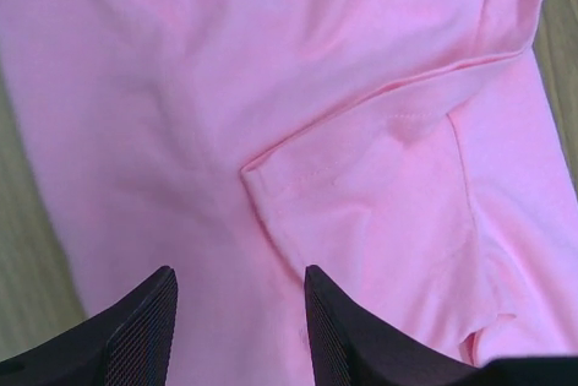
[request] The gripper needs to line up with the t-shirt at (266,76); what side-to-side move does that take? Answer in inches. Reply in plain English.
[reply] Roughly 0.4 inches right.
[request] After a 2 inches push forward along its pointing axis, is the end effector still shy of the t-shirt at (266,76)?
[reply] yes
